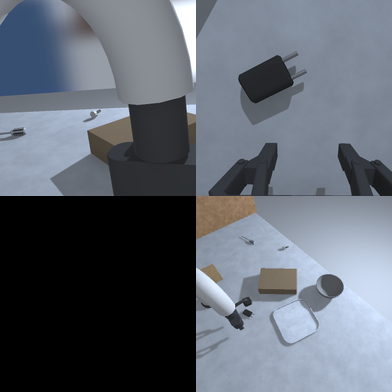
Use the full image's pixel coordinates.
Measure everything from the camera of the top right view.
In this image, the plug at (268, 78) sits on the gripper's left.
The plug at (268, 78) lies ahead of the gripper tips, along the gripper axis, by 2.2 centimetres.
